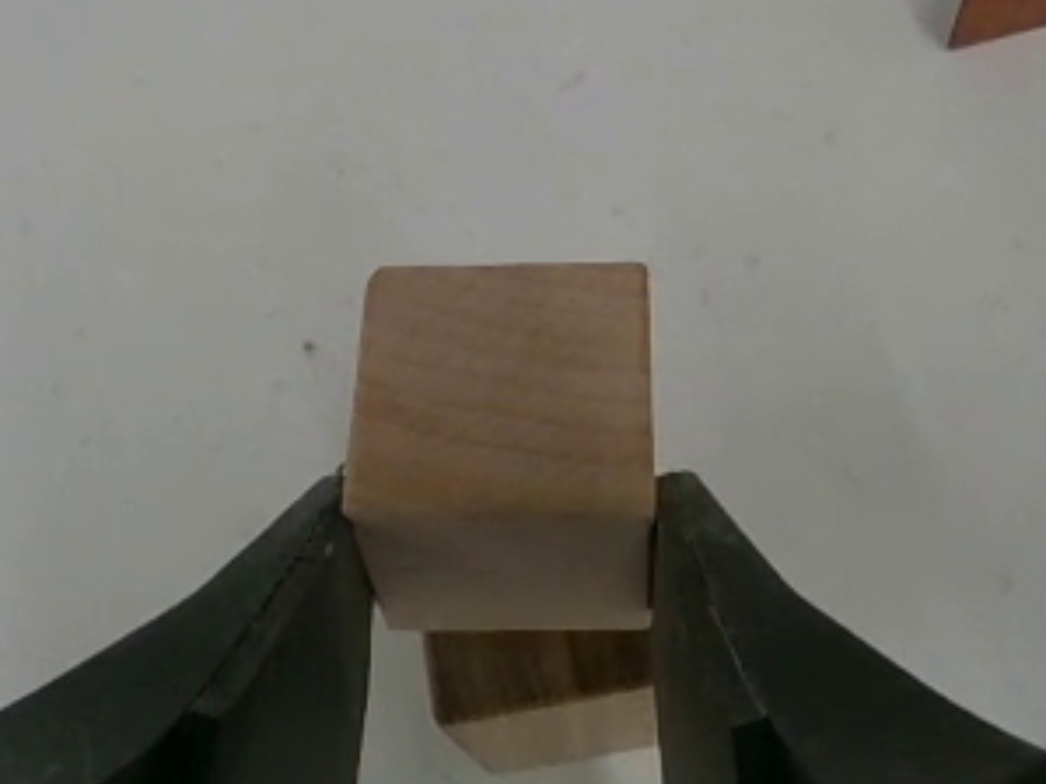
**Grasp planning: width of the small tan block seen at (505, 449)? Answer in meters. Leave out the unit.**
0.029

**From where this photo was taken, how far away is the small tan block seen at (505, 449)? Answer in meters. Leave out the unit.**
0.132

